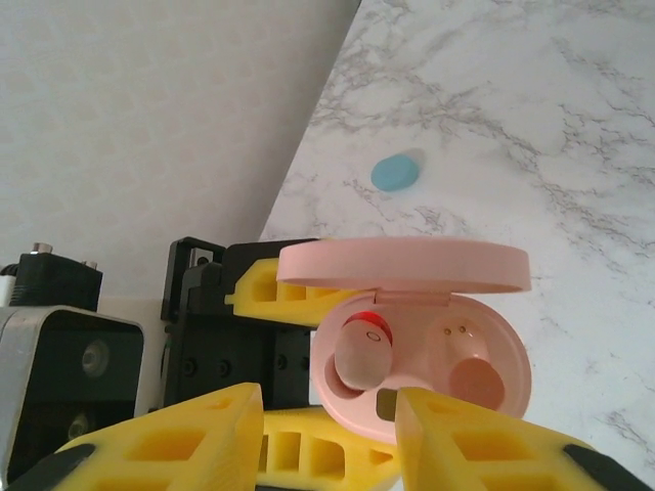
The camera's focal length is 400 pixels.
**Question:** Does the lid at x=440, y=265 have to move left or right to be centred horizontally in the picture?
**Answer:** Left.

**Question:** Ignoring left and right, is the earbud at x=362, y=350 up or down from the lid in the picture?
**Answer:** Down.

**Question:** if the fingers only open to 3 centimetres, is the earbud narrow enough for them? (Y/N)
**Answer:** Y.

